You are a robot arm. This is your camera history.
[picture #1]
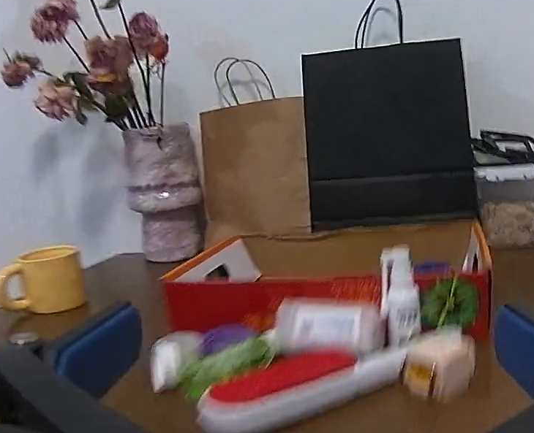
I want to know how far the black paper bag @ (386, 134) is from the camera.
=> about 79.5cm
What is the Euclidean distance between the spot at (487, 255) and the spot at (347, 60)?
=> about 42.1cm
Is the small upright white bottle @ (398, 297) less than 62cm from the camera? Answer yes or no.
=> yes
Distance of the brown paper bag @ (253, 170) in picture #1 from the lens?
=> about 91.9cm
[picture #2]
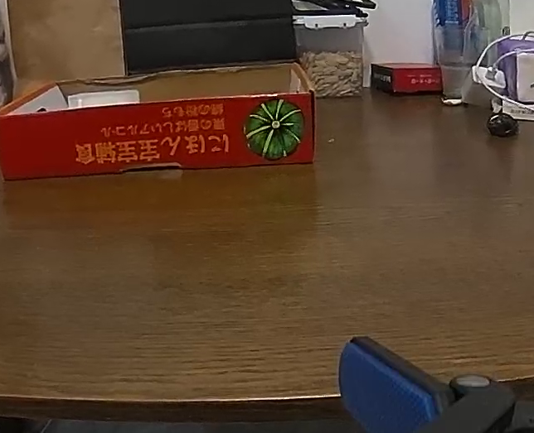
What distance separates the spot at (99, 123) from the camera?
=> about 58.3cm
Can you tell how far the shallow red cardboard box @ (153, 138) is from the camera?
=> about 59.1cm
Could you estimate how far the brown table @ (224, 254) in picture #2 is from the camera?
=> about 42.6cm
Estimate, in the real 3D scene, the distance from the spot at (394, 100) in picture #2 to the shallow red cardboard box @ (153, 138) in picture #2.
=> about 43.2cm
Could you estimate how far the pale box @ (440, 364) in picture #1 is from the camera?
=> about 38.1cm
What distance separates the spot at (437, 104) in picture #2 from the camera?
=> about 84.9cm
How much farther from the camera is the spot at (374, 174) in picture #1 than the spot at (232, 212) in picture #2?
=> 31.8cm
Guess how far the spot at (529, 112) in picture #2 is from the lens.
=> about 73.5cm
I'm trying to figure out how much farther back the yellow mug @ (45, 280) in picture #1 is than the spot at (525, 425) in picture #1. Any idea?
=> about 63.5cm
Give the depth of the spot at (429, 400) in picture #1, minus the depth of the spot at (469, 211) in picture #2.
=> -9.4cm
